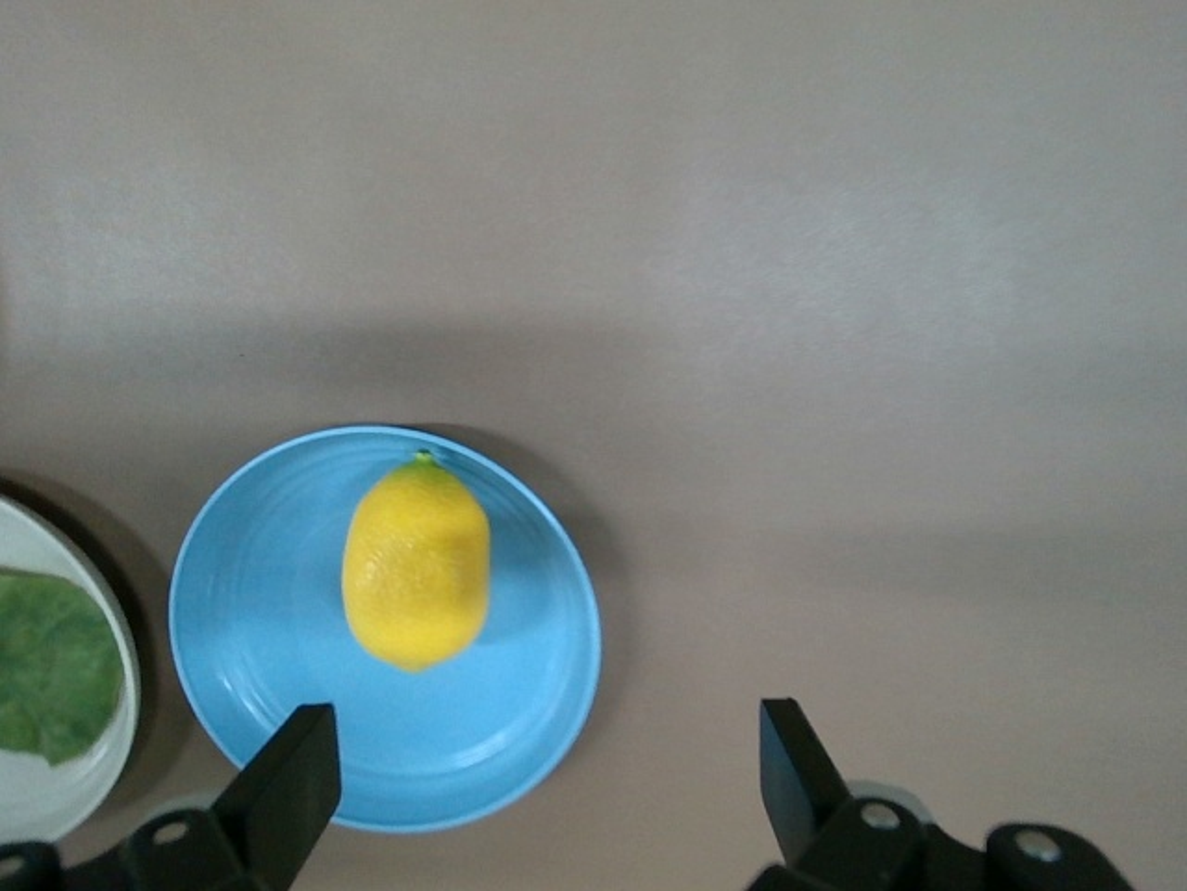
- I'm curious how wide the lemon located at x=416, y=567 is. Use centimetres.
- 5.9 cm, roughly.
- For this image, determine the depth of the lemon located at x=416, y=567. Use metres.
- About 0.281 m from the camera.
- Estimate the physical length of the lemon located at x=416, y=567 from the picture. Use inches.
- Probably 3.5 in.
